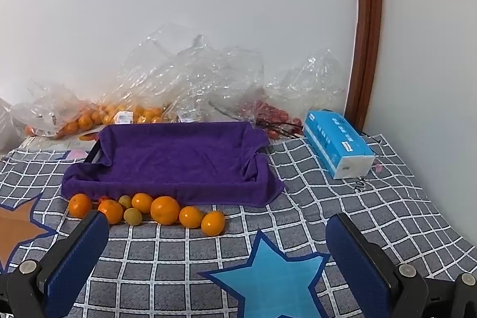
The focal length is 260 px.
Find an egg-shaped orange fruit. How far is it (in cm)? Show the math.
Pixel: (164, 210)
Endpoints: (164, 196), (164, 225)
Size in pixels = 225 - 196 = 29 px
True size ≈ 4.2 cm
Depth = focal length * true size / size in pixels = 260 * 4.2 / 29 = 37.7 cm
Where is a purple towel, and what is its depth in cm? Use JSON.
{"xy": [196, 164], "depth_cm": 48.2}
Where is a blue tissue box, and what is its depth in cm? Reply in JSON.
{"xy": [342, 150], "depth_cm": 40.9}
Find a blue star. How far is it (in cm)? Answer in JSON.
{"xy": [273, 290], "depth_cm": 26.2}
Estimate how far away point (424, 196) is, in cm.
39.1
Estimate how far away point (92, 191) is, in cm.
38.9
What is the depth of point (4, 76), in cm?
60.7
